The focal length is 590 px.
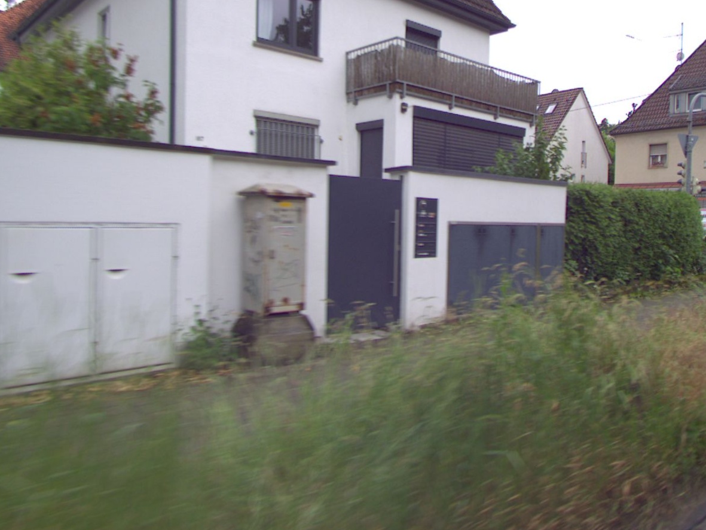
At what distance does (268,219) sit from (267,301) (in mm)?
716

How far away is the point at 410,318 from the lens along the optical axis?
24.0ft

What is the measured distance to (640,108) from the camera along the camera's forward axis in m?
39.3

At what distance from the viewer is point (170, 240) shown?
5.28 m

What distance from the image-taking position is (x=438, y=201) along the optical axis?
293 inches

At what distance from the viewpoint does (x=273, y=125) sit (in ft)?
42.3

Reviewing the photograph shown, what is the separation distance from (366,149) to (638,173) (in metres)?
31.7

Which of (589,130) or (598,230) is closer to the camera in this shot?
(598,230)

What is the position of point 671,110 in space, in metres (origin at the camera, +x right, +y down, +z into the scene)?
(20.85, -9.74, 37.58)

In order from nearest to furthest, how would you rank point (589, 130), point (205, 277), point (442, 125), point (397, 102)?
1. point (205, 277)
2. point (397, 102)
3. point (442, 125)
4. point (589, 130)

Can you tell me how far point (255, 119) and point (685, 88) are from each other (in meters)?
34.4

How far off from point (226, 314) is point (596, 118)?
49.3 meters

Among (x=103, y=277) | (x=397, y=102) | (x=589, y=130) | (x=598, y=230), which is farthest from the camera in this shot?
(x=589, y=130)

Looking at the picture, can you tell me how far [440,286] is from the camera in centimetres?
763

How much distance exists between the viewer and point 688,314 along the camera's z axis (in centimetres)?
640

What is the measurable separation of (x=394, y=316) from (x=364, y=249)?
2.90ft

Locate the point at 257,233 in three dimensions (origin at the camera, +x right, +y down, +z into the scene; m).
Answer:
(-0.88, -0.29, 5.58)

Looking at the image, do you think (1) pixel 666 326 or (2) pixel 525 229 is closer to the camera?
(1) pixel 666 326

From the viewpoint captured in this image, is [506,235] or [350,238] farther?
[506,235]

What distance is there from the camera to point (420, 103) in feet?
43.9

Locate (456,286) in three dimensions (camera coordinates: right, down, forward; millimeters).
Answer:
(1355, 264, 7769)

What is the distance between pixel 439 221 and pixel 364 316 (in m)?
1.56

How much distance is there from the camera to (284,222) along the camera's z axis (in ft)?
18.2
